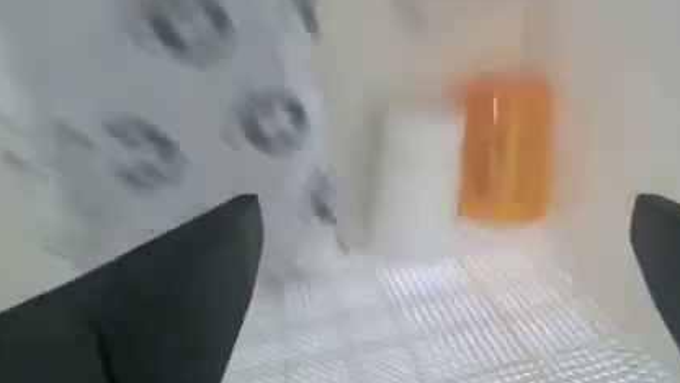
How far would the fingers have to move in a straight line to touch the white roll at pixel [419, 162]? approx. 0.122 m
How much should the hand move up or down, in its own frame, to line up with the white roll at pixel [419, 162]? down: 0.040 m
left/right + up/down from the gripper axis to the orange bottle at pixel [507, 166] right: 0.042 m; down: 0.041 m
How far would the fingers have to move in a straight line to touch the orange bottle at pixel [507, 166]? approx. 0.130 m
